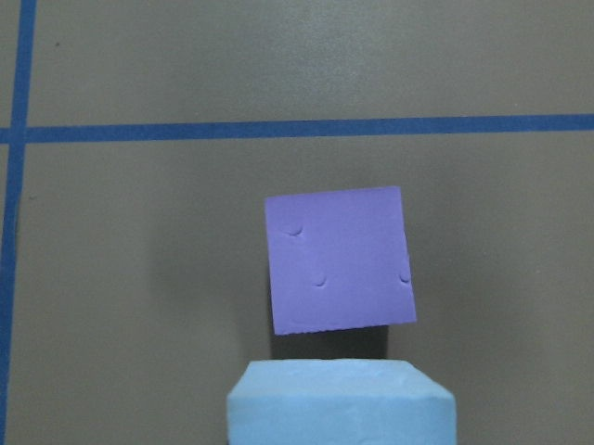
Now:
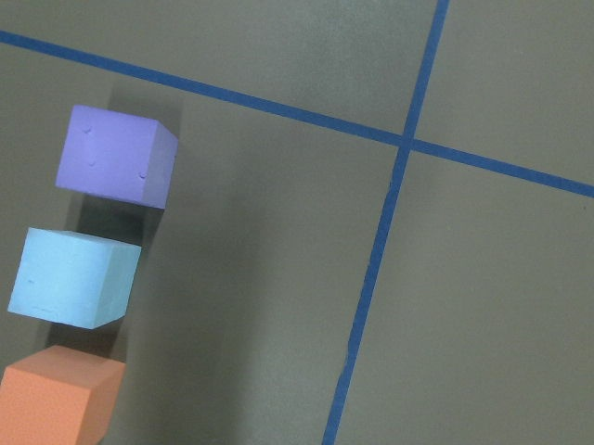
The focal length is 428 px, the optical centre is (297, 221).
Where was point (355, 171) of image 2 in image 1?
out of view
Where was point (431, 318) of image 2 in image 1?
out of view
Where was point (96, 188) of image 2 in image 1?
[340, 320]
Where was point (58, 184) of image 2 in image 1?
[278, 331]
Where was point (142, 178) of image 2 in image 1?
[406, 283]
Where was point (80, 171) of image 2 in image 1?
[306, 299]
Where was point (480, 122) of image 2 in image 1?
out of view
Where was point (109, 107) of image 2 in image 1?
[265, 188]
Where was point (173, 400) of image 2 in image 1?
out of view
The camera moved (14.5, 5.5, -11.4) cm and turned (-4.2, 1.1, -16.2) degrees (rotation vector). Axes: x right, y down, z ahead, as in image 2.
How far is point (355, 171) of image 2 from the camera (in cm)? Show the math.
In image 1: out of view, so can't triangulate
Depth by eye: about 36.7 cm
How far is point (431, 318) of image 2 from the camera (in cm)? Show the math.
In image 1: out of view, so can't triangulate
Depth by eye: about 36.3 cm
